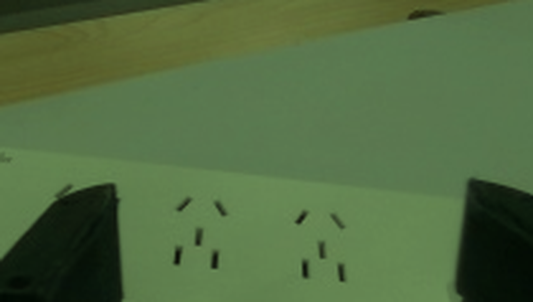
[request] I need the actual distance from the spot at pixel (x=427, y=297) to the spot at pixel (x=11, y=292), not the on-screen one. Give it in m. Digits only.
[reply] 0.155
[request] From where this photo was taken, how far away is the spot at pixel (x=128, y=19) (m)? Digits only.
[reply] 0.374
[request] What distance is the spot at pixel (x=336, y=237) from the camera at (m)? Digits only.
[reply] 0.202
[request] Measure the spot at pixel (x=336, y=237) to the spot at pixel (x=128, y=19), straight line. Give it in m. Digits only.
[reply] 0.241
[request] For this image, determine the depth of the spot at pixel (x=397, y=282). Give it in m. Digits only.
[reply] 0.191
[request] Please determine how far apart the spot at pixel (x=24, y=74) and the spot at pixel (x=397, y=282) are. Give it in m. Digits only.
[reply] 0.240
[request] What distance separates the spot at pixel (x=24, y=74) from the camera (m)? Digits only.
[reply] 0.314
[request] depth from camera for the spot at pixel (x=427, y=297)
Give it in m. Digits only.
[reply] 0.188
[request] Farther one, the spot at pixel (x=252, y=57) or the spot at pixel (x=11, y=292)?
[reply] spot at pixel (x=252, y=57)
